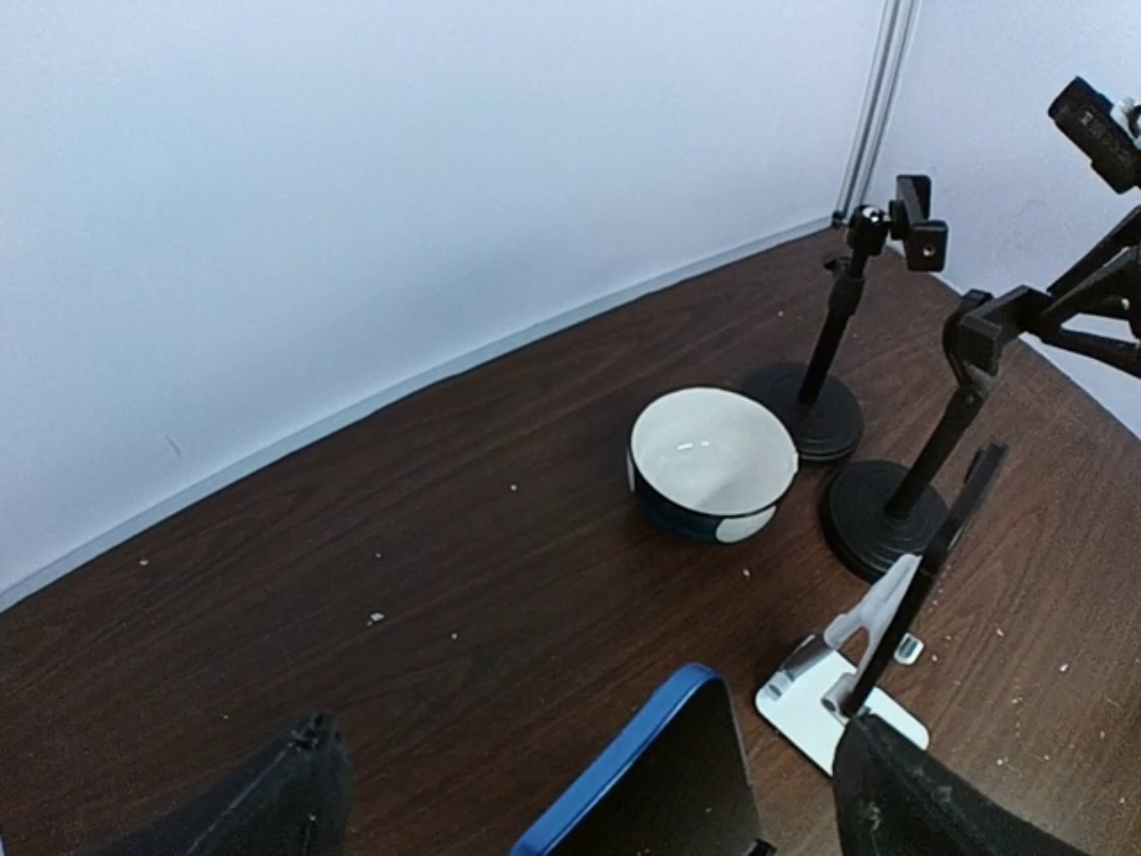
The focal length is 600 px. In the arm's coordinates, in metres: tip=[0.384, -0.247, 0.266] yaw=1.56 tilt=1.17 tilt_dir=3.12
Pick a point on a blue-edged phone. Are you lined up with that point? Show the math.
Blue-edged phone: pixel (667, 792)
Where the gripper would land if it went straight down: (591, 785)
Error right in the picture ≈ 0.018 m
Error up in the picture ≈ 0.002 m
Picture right, in the arm's axes = (cos(yaw), sin(yaw)) = (cos(1.56), sin(1.56)) = (0.011, 1.000)
Picture up, in the arm's axes = (-sin(yaw), cos(yaw)) = (-1.000, 0.011)
Move = error right · picture right + error up · picture up = 0.018 · (0.011, 1.000) + 0.002 · (-1.000, 0.011) = (-0.002, 0.018) m
New position = tip + move = (0.384, -0.247) + (-0.002, 0.018) = (0.382, -0.229) m
Distance to move = √((-0.002)² + 0.018²) = 0.018 m
Lined up (within 0.02 m)? 0.018 < 0.02, so yes
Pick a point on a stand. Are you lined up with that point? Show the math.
Stand: pixel (817, 409)
Where the gripper would land if it went straight down: (591, 785)
Error right in the picture ≈ 0.192 m
Error up in the picture ≈ 0.325 m
Picture right, in the arm's axes = (cos(yaw), sin(yaw)) = (cos(1.56), sin(1.56)) = (0.011, 1.000)
Picture up, in the arm's axes = (-sin(yaw), cos(yaw)) = (-1.000, 0.011)
Move = error right · picture right + error up · picture up = 0.192 · (0.011, 1.000) + 0.325 · (-1.000, 0.011) = (-0.323, 0.196) m
New position = tip + move = (0.384, -0.247) + (-0.323, 0.196) = (0.061, -0.051) m
Distance to move = √((-0.323)² + 0.196²) = 0.378 m
Lined up (within 0.02 m)? 0.378 ≥ 0.02, so no
